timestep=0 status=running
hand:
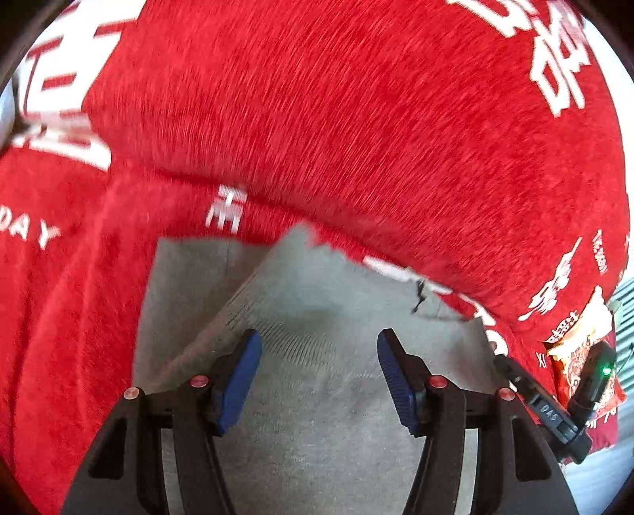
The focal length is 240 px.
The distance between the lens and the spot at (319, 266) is 0.222 m.
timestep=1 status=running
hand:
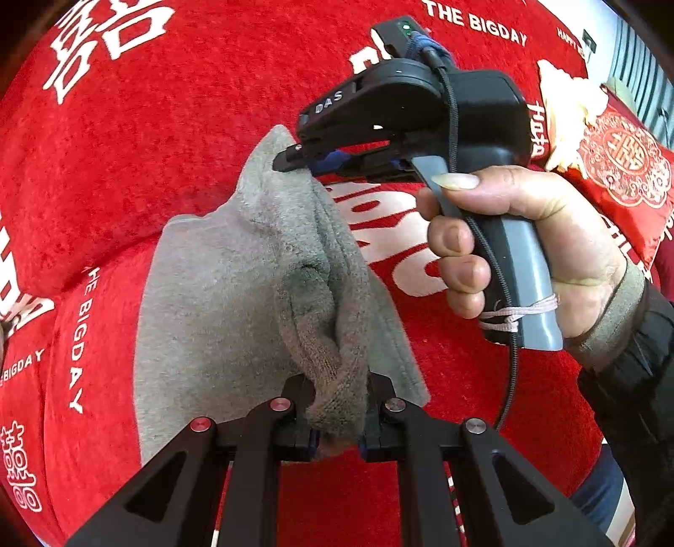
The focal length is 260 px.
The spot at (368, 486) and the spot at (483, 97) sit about 0.228 m from each other.
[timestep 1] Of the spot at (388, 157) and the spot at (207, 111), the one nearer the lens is the spot at (388, 157).
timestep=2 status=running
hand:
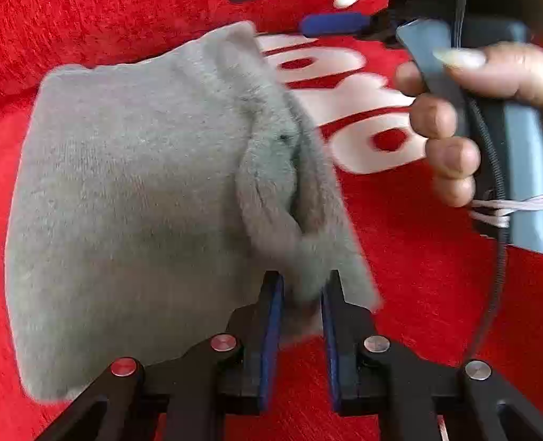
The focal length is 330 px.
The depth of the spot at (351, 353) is 0.080 m.
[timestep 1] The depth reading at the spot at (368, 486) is 0.139 m.
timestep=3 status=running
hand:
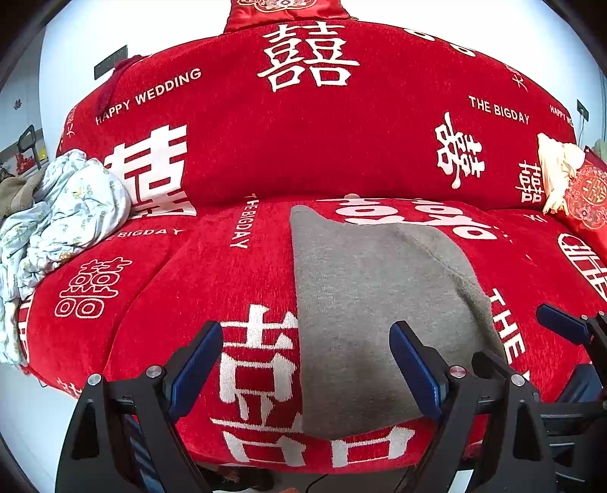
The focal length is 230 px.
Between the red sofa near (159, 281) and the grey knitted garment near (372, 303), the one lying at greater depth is the red sofa.
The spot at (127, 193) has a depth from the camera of 0.520 m.
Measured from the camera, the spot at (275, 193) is 0.559 m away.
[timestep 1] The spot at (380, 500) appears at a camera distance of 0.133 m.
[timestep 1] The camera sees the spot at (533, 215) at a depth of 0.087 m.
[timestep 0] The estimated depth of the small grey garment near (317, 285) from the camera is 0.207 m.
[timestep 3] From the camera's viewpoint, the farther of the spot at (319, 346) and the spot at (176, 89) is the spot at (176, 89).
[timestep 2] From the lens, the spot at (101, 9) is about 0.217 m away.
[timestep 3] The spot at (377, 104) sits 0.452 m from the camera.
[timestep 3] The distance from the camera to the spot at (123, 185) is 0.498 m.
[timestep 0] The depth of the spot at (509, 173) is 0.169 m.
